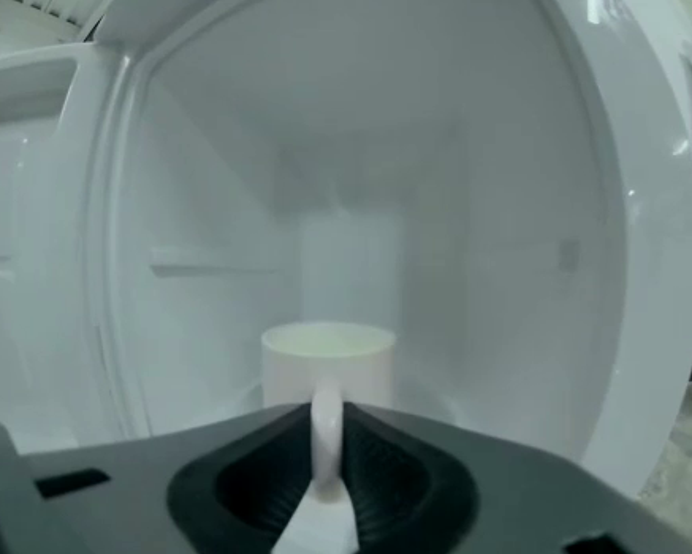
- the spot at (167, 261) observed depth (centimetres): 14
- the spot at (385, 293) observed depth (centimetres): 23
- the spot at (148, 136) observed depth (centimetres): 12
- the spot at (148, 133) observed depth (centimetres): 12
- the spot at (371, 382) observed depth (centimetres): 12
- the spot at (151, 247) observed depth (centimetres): 13
